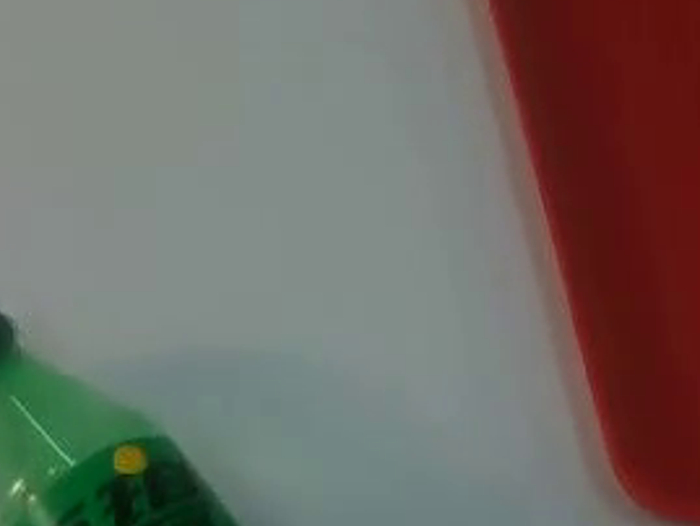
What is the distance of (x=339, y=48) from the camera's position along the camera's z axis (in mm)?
622

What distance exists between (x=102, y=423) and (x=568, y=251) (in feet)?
0.60

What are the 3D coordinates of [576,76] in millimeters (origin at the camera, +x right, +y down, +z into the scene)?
(88, -72, 627)

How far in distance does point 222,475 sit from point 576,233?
159mm

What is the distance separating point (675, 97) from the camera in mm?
626

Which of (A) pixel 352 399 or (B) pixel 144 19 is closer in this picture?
(A) pixel 352 399

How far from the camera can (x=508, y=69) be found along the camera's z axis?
1.971 feet

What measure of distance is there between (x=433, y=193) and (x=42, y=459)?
19.5 cm

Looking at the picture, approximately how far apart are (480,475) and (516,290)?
78 millimetres

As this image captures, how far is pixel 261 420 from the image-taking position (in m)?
0.51

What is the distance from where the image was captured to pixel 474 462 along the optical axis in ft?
1.69

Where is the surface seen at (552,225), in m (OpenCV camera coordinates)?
(0.071, -0.013, 0.557)

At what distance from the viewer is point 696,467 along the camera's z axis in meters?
0.52

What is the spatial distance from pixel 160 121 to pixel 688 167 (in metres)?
0.20

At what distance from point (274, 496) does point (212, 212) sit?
116mm

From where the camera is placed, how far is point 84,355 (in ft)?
1.71

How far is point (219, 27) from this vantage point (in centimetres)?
62.2

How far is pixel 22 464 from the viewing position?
453 millimetres

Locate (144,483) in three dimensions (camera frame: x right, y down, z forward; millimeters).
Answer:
(-57, 61, 438)

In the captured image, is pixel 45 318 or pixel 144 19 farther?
pixel 144 19
